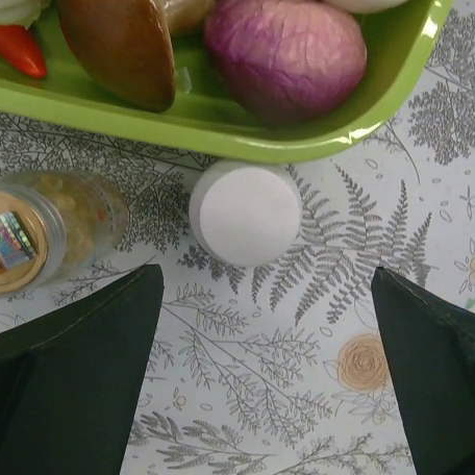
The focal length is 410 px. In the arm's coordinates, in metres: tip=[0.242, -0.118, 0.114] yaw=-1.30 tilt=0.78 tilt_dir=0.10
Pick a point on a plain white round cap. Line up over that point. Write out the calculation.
Plain white round cap: at (247, 211)
Where the gripper would land: (263, 272)
Error right in the picture ≈ -0.006 m
Error up in the picture ≈ 0.023 m
Picture right, in the arm's axes = (cos(yaw), sin(yaw)) = (cos(-1.30), sin(-1.30)) = (0.267, -0.964)
Picture up, in the arm's axes = (-sin(yaw), cos(yaw)) = (0.964, 0.267)
Move = error right × picture right + error up × picture up = -0.006 × (0.267, -0.964) + 0.023 × (0.964, 0.267) = (0.021, 0.012) m
New position = tip + move = (0.242, -0.118) + (0.021, 0.012) = (0.263, -0.106) m
Length of the move = √(0.021² + 0.012²) = 0.024 m
Lined up to begin with (within 0.02 m)? 0.024 ≥ 0.02, so no
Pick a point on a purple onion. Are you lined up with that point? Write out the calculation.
Purple onion: at (284, 48)
Where the gripper would land: (263, 272)
Error right in the picture ≈ 0.010 m
Error up in the picture ≈ 0.088 m
Picture right, in the arm's axes = (cos(yaw), sin(yaw)) = (cos(-1.30), sin(-1.30)) = (0.267, -0.964)
Picture up, in the arm's axes = (-sin(yaw), cos(yaw)) = (0.964, 0.267)
Move = error right × picture right + error up × picture up = 0.010 × (0.267, -0.964) + 0.088 × (0.964, 0.267) = (0.088, 0.014) m
New position = tip + move = (0.242, -0.118) + (0.088, 0.014) = (0.330, -0.104) m
Length of the move = √(0.088² + 0.014²) = 0.089 m
Lined up (within 0.02 m)? 0.089 ≥ 0.02, so no
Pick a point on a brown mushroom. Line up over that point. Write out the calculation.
Brown mushroom: at (118, 32)
Where the gripper would land: (263, 272)
Error right in the picture ≈ -0.055 m
Error up in the picture ≈ 0.094 m
Picture right, in the arm's axes = (cos(yaw), sin(yaw)) = (cos(-1.30), sin(-1.30)) = (0.267, -0.964)
Picture up, in the arm's axes = (-sin(yaw), cos(yaw)) = (0.964, 0.267)
Move = error right × picture right + error up × picture up = -0.055 × (0.267, -0.964) + 0.094 × (0.964, 0.267) = (0.076, 0.078) m
New position = tip + move = (0.242, -0.118) + (0.076, 0.078) = (0.318, -0.040) m
Length of the move = √(0.076² + 0.078²) = 0.109 m
Lined up to begin with (within 0.02 m)? 0.109 ≥ 0.02, so no
